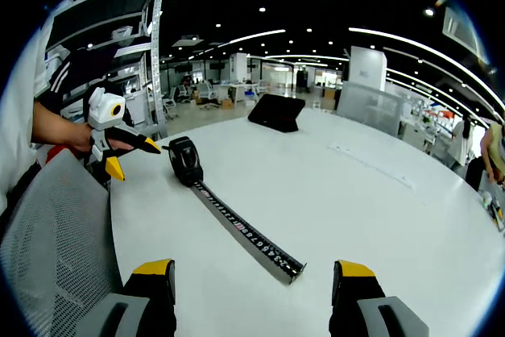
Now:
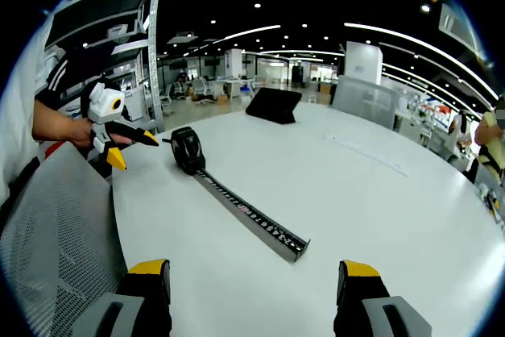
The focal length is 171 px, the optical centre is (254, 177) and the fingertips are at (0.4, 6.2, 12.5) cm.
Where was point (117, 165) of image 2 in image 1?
[115, 176]
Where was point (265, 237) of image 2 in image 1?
[260, 257]
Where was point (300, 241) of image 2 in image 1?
[296, 263]
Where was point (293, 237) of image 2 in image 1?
[289, 259]
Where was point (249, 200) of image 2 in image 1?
[244, 217]
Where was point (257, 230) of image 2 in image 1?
[252, 250]
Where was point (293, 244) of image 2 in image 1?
[289, 266]
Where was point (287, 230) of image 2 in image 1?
[284, 252]
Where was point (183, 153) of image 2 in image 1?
[180, 164]
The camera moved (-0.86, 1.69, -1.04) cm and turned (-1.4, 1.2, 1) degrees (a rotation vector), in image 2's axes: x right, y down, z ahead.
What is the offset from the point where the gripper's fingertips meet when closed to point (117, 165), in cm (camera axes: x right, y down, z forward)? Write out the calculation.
In image 1: (115, 176)
Lens distortion: too large to triangulate
Depth ~ 22.1 cm
Right of the camera ~ -23.3 cm
Down from the camera ~ -2.1 cm
From the fingertips = (right, down, depth) - fingertips = (-23.3, -2.1, 22.1) - (0.4, 6.2, 12.5) = (-23.7, -8.3, 9.6) cm
Is that point where the fingertips would close? no
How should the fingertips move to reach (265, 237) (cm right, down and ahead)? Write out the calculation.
In image 1: (260, 257)
Lens distortion: too large to triangulate
Depth ~ 20.2 cm
Right of the camera ~ 1.4 cm
Down from the camera ~ 7.3 cm
From the fingertips = (right, down, depth) - fingertips = (1.4, 7.3, 20.2) - (0.4, 6.2, 12.5) = (1.0, 1.1, 7.7) cm
Is that point where the fingertips would close? no
